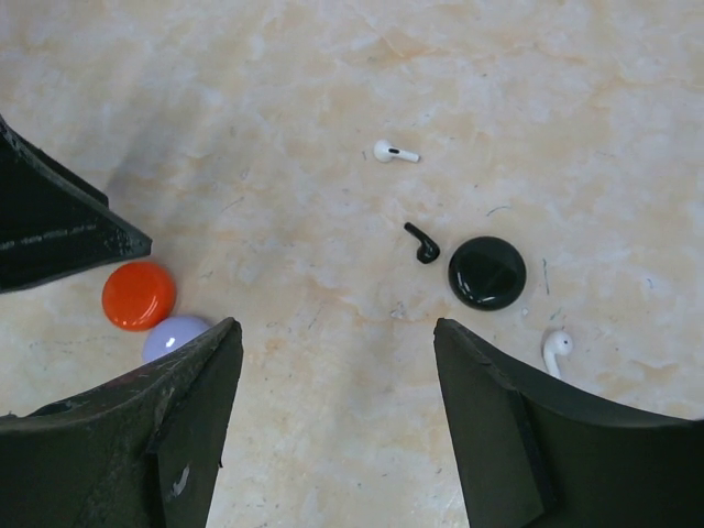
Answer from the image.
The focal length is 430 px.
**Question:** Teleop here, how wide is the black disc so I can set the jaws? (in inches) Return JSON.
**Answer:** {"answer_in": 1.9}

**Question:** What's the distance between the white earbud @ [385, 151] and the black disc @ [487, 268]? (in inches) Return JSON.
**Answer:** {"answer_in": 4.3}

**Question:** Depth reading at the black disc? (in inches) Return JSON.
**Answer:** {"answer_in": 10.8}

